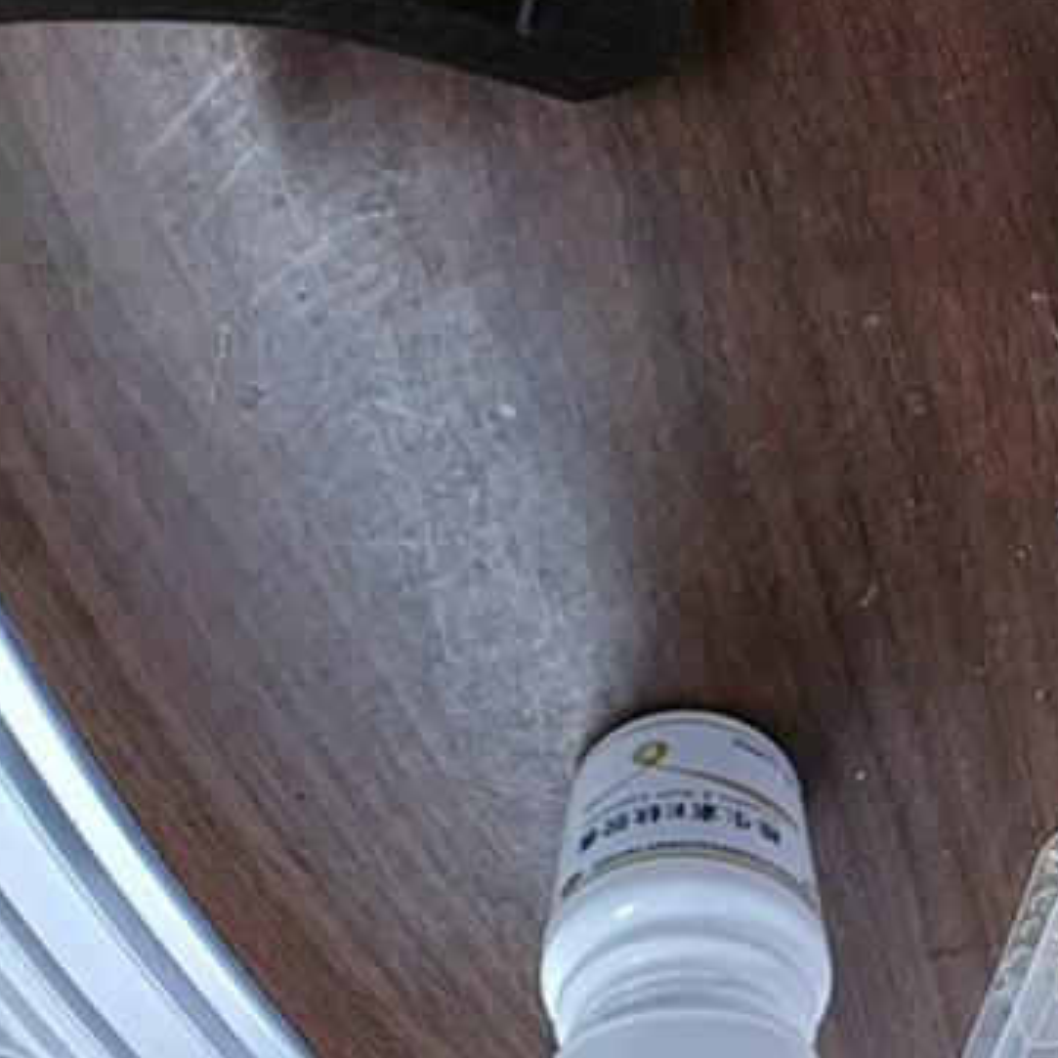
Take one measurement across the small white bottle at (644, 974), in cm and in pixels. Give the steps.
Real size ~ 3.2 cm
Edges: (540, 974), (833, 974)
Size in pixels = 833 - 540 = 293 px
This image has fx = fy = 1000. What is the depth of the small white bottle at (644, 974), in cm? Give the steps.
Distance from the camera = focal length * real size / size in pixels = 1000 * 3.2 / 293 = 10.9 cm
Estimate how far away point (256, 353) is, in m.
0.117
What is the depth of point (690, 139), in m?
0.107
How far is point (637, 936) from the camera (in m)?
0.098
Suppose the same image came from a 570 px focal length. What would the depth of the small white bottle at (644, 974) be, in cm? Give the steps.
Distance from the camera = focal length * real size / size in pixels = 570 * 3.2 / 293 = 6.2 cm
